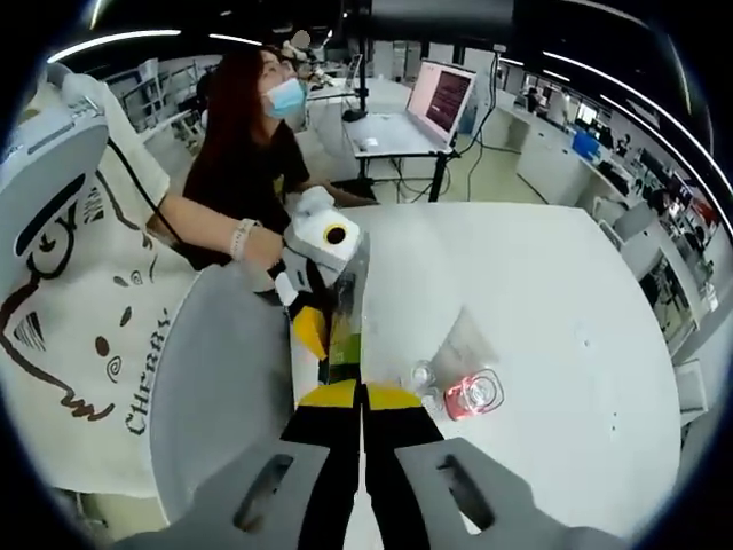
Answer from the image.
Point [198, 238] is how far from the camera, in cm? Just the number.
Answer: 32.0
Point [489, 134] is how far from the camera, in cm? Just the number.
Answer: 272.9
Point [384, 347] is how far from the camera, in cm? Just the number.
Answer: 36.5
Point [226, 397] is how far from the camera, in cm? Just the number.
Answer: 24.3
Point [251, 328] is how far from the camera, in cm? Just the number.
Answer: 31.6
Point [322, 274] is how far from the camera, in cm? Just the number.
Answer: 29.0
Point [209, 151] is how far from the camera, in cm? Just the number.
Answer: 45.4
